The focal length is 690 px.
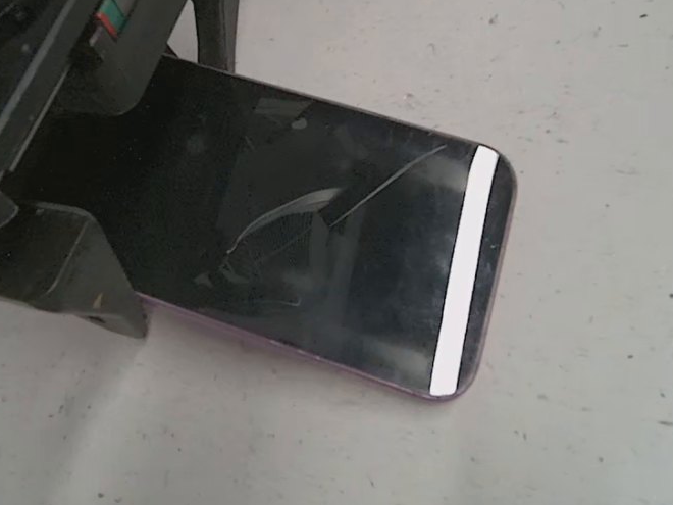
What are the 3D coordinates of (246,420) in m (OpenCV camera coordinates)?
(-0.027, 0.045, 0.201)

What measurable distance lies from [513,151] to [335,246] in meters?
0.065

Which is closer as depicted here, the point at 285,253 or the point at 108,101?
the point at 108,101

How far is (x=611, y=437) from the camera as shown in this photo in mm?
183

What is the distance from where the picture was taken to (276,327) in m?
0.192

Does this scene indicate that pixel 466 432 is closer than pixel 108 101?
No

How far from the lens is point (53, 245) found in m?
0.142

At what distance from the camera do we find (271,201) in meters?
0.195

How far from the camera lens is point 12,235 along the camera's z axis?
14.3 centimetres

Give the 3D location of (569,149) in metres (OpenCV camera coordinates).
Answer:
(0.068, -0.030, 0.213)

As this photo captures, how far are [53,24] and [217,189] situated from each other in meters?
0.076

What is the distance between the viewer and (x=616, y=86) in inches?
8.62

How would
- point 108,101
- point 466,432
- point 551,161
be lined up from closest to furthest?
point 108,101 < point 466,432 < point 551,161

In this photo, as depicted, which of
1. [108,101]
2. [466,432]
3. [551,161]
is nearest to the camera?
[108,101]

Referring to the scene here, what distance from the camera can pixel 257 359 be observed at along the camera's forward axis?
0.207 m

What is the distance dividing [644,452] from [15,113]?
0.160m

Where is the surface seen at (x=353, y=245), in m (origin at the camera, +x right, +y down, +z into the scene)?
(0.004, -0.002, 0.194)

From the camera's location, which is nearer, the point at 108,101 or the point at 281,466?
the point at 108,101

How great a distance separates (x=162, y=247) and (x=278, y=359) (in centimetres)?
4.6

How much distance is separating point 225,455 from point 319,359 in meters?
0.038

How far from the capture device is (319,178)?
19.6cm

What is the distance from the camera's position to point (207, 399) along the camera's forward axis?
20.5 centimetres

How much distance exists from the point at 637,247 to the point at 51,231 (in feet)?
0.501
